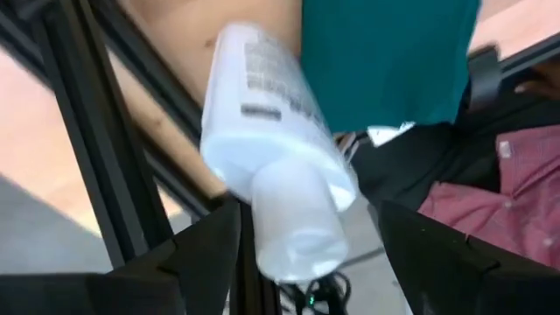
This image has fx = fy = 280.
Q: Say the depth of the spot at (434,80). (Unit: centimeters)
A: 22.0 cm.
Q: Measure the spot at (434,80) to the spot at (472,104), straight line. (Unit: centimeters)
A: 8.4 cm.
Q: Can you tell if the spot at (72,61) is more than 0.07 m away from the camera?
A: Yes.
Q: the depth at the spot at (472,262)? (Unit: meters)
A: 0.061 m.
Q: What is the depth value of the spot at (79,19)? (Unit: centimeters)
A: 14.8 cm.
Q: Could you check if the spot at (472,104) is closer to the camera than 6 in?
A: No.
